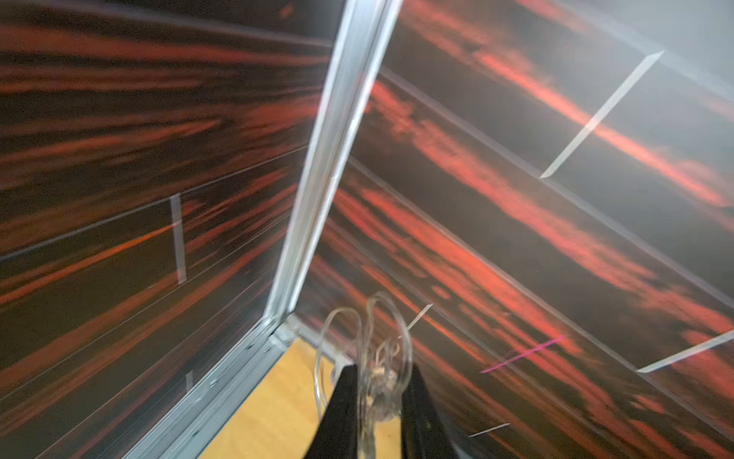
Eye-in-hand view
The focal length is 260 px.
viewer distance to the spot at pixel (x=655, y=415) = 313mm
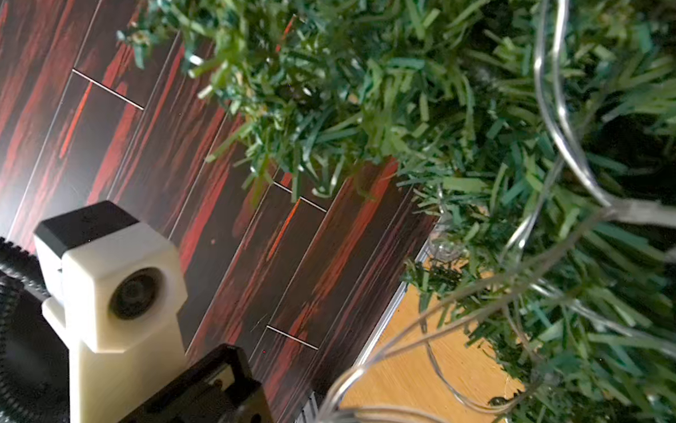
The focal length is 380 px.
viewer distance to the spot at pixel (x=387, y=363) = 603mm
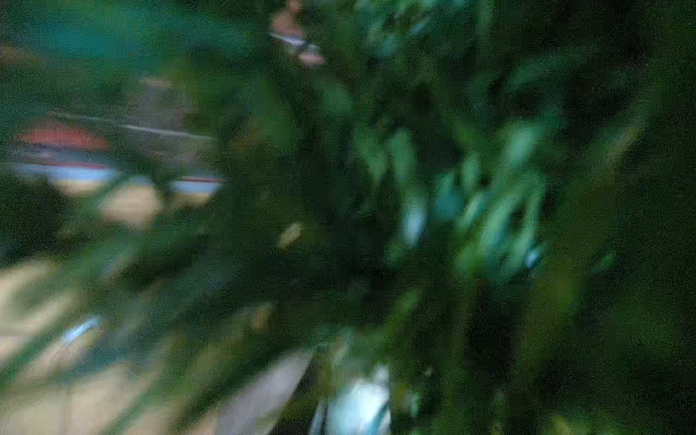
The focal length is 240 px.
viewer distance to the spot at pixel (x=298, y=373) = 76mm
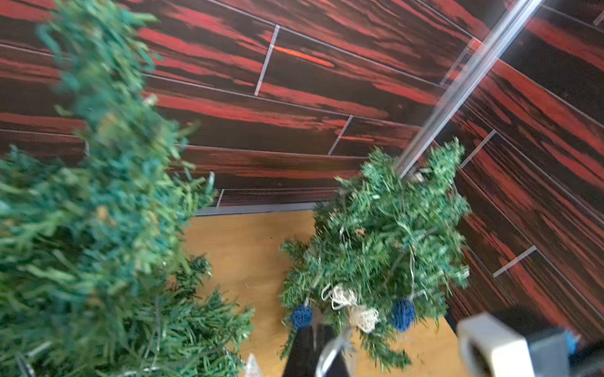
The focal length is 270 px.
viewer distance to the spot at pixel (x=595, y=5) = 480mm
